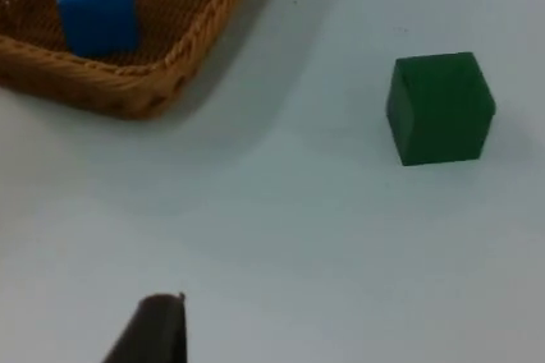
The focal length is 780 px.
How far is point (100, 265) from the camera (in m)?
0.456
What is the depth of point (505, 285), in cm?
43.6
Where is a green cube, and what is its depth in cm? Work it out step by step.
Location: (440, 99)
Edge pixels: (387, 113), (494, 103)
Size in the image = √((494 − 387)² + (113 − 103)²) = 107 px
Real size ≈ 7.0 cm
Depth = focal length × real size ÷ size in the image = 780 × 7.0 ÷ 107 = 51.0 cm
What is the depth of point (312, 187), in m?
0.487
